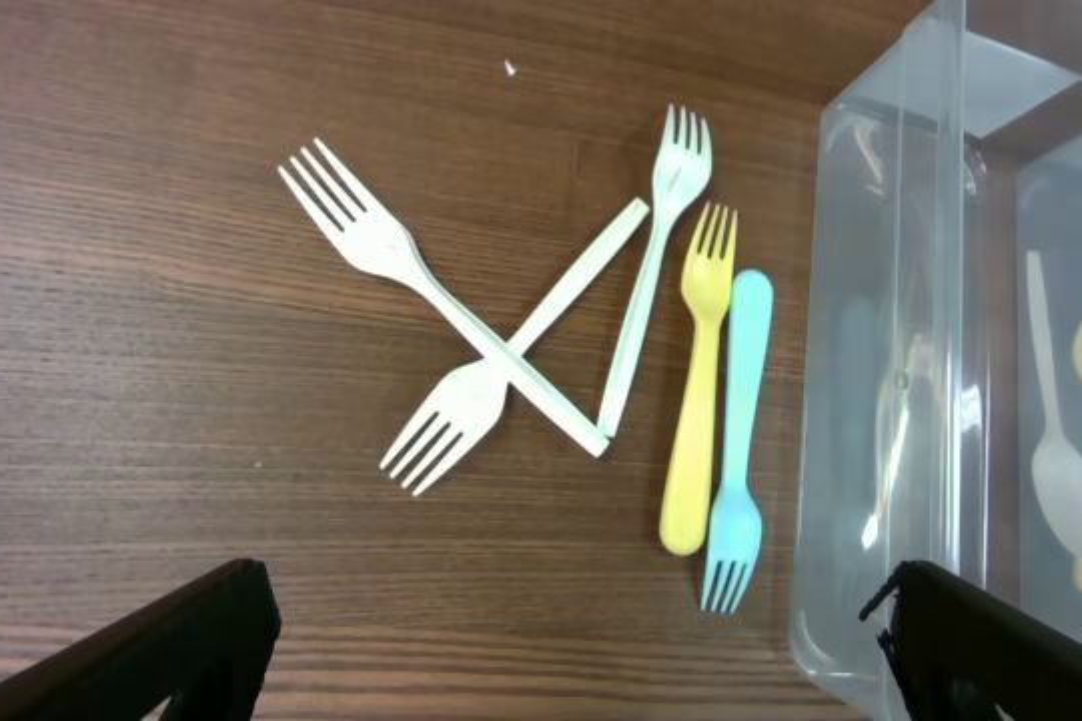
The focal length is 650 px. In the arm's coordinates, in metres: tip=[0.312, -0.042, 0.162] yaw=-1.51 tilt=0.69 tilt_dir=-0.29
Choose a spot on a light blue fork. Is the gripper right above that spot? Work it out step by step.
Light blue fork: at (734, 517)
Going straight down, the gripper lands at: (462, 521)
Offset right in the image: about 0.117 m
Offset up in the image: about 0.001 m
Image right, in the arm's axes = (cos(yaw), sin(yaw)) = (cos(-1.51), sin(-1.51)) = (0.061, -0.998)
Image up, in the arm's axes = (-sin(yaw), cos(yaw)) = (0.998, 0.061)
Move = offset right * image right + offset up * image up = 0.117 * (0.061, -0.998) + 0.001 * (0.998, 0.061) = (0.008, -0.117) m
New position = tip + move = (0.312, -0.042) + (0.008, -0.117) = (0.320, -0.159) m
Distance to move = sqrt(0.008^2 + (-0.117)^2) = 0.117 m
Lined up (within 0.02 m)? 0.117 >= 0.02, so no
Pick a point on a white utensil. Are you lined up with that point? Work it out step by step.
White utensil: at (686, 159)
Going straight down, the gripper lands at: (462, 521)
Offset right in the image: about 0.094 m
Offset up in the image: about 0.165 m
Image right, in the arm's axes = (cos(yaw), sin(yaw)) = (cos(-1.51), sin(-1.51)) = (0.061, -0.998)
Image up, in the arm's axes = (-sin(yaw), cos(yaw)) = (0.998, 0.061)
Move = offset right * image right + offset up * image up = 0.094 * (0.061, -0.998) + 0.165 * (0.998, 0.061) = (0.170, -0.084) m
New position = tip + move = (0.312, -0.042) + (0.170, -0.084) = (0.482, -0.126) m
Distance to move = sqrt(0.170^2 + (-0.084)^2) = 0.190 m
Lined up (within 0.02 m)? 0.190 >= 0.02, so no
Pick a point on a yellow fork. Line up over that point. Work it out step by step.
Yellow fork: at (712, 251)
Going straight down, the gripper lands at: (462, 521)
Offset right in the image: about 0.112 m
Offset up in the image: about 0.124 m
Image right, in the arm's axes = (cos(yaw), sin(yaw)) = (cos(-1.51), sin(-1.51)) = (0.061, -0.998)
Image up, in the arm's axes = (-sin(yaw), cos(yaw)) = (0.998, 0.061)
Move = offset right * image right + offset up * image up = 0.112 * (0.061, -0.998) + 0.124 * (0.998, 0.061) = (0.131, -0.104) m
New position = tip + move = (0.312, -0.042) + (0.131, -0.104) = (0.443, -0.146) m
Distance to move = sqrt(0.131^2 + (-0.104)^2) = 0.167 m
Lined up already (within 0.02 m)? 0.167 >= 0.02, so no
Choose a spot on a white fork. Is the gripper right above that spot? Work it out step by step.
White fork: at (365, 231)
Going straight down, the gripper lands at: (462, 521)
Offset right in the image: about -0.045 m
Offset up in the image: about 0.116 m
Image right, in the arm's axes = (cos(yaw), sin(yaw)) = (cos(-1.51), sin(-1.51)) = (0.061, -0.998)
Image up, in the arm's axes = (-sin(yaw), cos(yaw)) = (0.998, 0.061)
Move = offset right * image right + offset up * image up = -0.045 * (0.061, -0.998) + 0.116 * (0.998, 0.061) = (0.113, 0.052) m
New position = tip + move = (0.312, -0.042) + (0.113, 0.052) = (0.425, 0.010) m
Distance to move = sqrt(0.113^2 + 0.052^2) = 0.124 m
Lined up (within 0.02 m)? 0.124 >= 0.02, so no
